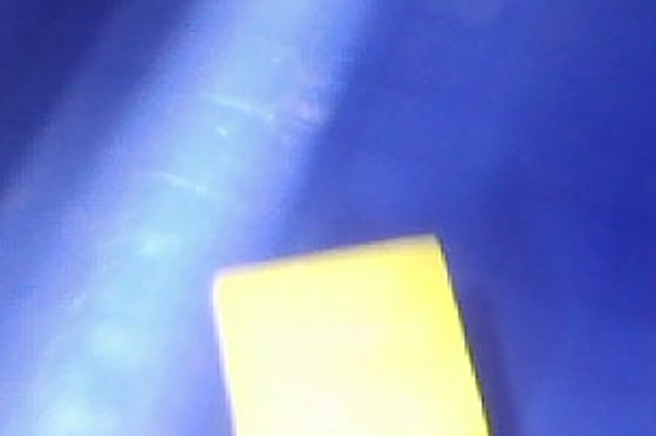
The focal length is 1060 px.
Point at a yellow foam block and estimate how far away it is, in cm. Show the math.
Position in the image: (355, 402)
Opposite edges: (231, 411), (472, 367)
Apparent size = √((472 − 231)² + (411 − 367)²) = 245 px
Physical size ≈ 6.1 cm
Depth = focal length × physical size / apparent size = 1060 × 6.1 / 245 = 26.4 cm
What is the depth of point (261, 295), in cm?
27.6
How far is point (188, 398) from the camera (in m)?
0.325
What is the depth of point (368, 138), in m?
0.372
